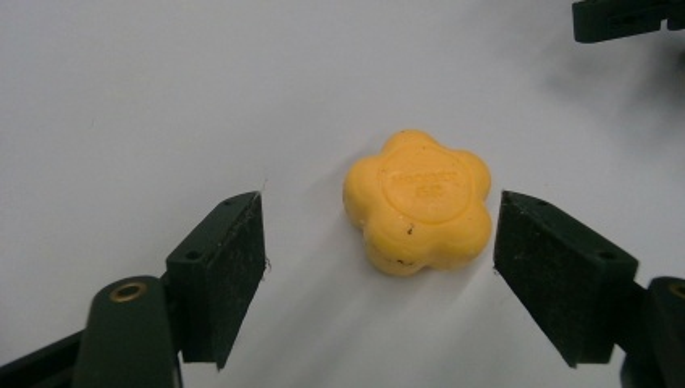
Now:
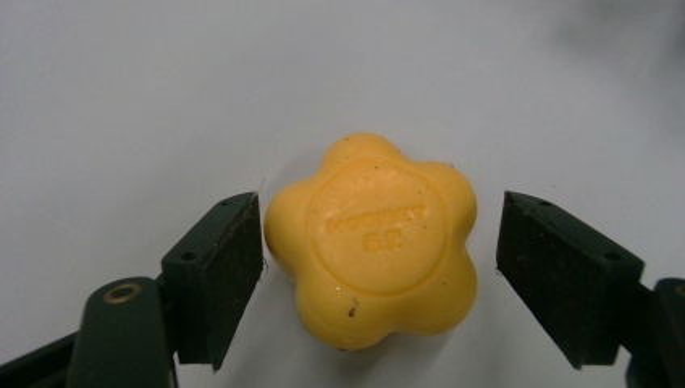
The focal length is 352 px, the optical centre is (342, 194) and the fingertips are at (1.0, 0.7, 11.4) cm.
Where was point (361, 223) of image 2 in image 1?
[415, 180]
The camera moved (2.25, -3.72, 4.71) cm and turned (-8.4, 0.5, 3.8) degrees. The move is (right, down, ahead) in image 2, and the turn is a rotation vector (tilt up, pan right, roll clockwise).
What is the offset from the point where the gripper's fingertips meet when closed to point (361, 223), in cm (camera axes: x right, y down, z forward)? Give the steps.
In image 1: (415, 180)
Lens distortion: small
Without the rotation = (415, 180) rotated by (8.4, -0.5, -3.8) degrees = (410, 123)
Disparity in y = 123 - 223 = -100 px
Pixels from centre = 123 - 194 = -71 px
Depth = (focal length * move down - pixels from centre * move ahead) / disparity = (352 * (-3.72) - (-71) * 4.71) / (-100) = (-1309.44 - (-334.41)) / (-100) = -975.03 / (-100) = 9.8 cm
Right of the camera = (x - centre x) * depth / focal length = (361 - 342) * 9.8 / 352 = 0.5 cm
Down from the camera = (y - centre y) * depth / focal length = (223 - 194) * 9.8 / 352 = 0.8 cm
From the fingertips = (right, down, depth) - fingertips = (0.5, 0.8, 9.8) - (1.0, 0.7, 11.4) = (-0.5, 0.1, -1.6) cm
Between the fingers? yes
